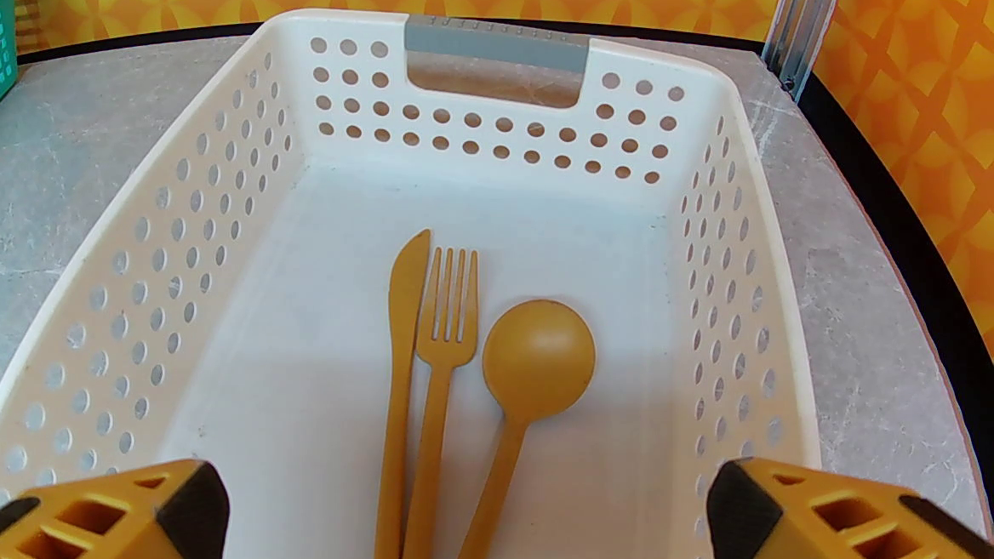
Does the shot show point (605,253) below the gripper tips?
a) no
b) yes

a

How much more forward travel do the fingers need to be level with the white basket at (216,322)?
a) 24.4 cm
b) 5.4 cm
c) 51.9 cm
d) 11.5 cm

d

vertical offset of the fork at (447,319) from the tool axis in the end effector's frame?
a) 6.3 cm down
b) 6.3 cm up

a

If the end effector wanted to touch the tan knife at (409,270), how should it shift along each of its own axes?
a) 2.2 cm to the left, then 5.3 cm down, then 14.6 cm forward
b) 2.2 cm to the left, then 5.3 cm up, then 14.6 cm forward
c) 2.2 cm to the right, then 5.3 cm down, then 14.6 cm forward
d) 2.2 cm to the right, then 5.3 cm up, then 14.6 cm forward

a

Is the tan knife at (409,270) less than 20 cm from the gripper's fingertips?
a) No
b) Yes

b

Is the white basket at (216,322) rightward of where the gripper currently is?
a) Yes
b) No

b

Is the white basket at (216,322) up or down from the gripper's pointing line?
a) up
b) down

b

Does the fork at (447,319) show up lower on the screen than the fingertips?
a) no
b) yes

a

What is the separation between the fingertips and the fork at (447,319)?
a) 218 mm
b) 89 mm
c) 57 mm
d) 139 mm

d

